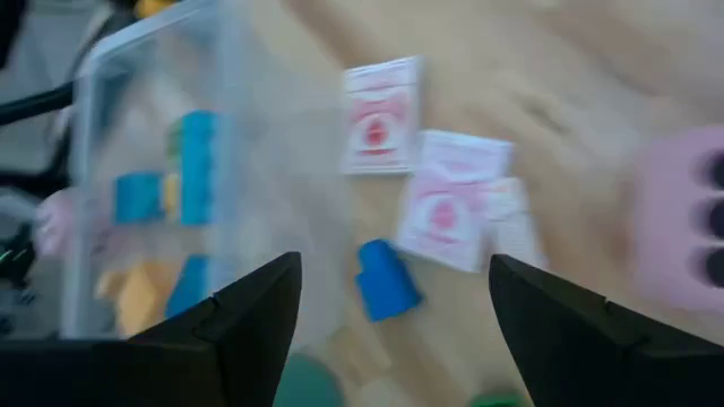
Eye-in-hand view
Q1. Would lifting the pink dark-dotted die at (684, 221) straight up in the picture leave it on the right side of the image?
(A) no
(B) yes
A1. B

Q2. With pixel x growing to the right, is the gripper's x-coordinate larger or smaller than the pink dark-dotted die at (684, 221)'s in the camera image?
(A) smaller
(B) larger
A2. A

